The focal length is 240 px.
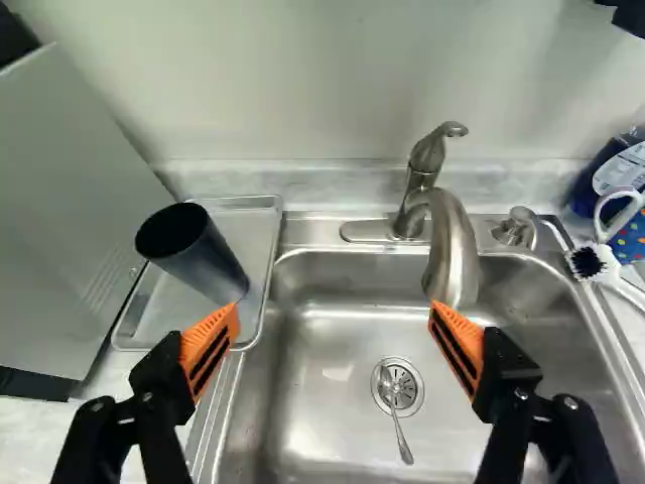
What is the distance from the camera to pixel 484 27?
11.91 inches

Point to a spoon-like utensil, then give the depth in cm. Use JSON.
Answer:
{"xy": [400, 435], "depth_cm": 47.1}

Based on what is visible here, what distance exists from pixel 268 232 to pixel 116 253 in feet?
0.807

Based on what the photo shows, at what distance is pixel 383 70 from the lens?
35.0 cm

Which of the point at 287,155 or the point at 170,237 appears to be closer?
the point at 170,237

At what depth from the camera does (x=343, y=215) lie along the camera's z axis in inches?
20.49

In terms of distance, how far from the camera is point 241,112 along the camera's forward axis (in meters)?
0.413

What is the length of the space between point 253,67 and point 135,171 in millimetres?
264

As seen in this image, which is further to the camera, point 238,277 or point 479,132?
point 479,132

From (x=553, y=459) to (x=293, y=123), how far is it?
48.0 centimetres

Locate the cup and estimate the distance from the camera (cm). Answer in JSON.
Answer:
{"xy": [202, 260], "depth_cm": 29.8}

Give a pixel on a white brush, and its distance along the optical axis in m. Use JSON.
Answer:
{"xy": [596, 264], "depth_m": 0.374}

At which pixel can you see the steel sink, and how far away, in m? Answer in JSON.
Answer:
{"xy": [334, 435], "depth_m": 0.472}

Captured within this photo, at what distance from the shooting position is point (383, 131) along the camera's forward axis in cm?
42.7

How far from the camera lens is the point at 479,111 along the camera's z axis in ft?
1.276

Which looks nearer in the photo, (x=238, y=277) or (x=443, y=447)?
(x=238, y=277)

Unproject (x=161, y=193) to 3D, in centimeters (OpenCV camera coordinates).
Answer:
(-33.3, -11.5, 46.9)

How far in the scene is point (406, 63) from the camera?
0.342 meters

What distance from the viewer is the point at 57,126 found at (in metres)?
0.289

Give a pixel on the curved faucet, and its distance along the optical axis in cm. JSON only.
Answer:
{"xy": [453, 252], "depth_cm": 22.0}

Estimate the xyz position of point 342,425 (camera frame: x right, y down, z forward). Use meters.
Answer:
(0.021, 0.348, 0.482)

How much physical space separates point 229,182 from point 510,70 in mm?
515
